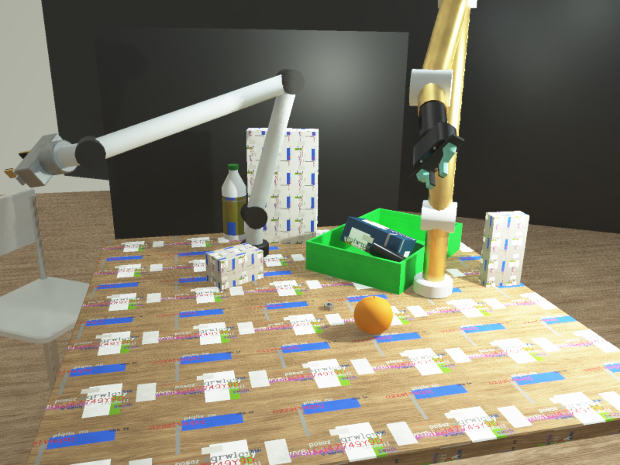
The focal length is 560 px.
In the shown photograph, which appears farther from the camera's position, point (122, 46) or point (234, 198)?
point (122, 46)

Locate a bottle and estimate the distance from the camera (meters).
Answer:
[233,204], 1.574 meters

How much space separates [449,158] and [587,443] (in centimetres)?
174.4

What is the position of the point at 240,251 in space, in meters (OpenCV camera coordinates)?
(-0.164, 0.045, 1.314)

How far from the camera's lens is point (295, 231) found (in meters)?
1.571

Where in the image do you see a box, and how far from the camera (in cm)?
(373, 233), 138.5 cm

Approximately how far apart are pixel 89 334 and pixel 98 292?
0.657ft

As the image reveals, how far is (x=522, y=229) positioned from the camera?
1.275m

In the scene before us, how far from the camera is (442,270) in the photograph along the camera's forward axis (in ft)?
4.069

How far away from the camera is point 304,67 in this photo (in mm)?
1868

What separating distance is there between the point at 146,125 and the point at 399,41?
1.068m

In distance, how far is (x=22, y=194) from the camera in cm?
221.8

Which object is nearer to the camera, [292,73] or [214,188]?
[292,73]

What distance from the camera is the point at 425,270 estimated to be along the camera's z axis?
4.099ft

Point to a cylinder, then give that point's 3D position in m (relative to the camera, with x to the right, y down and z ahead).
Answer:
(385, 253), at (0.182, 0.049, 1.334)

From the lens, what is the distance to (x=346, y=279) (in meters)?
1.335

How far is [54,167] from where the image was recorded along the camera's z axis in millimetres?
1158

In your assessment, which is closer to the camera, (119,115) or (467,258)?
(467,258)

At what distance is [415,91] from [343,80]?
0.952 m

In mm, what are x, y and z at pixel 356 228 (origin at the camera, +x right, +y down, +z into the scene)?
(119, -11, 1411)
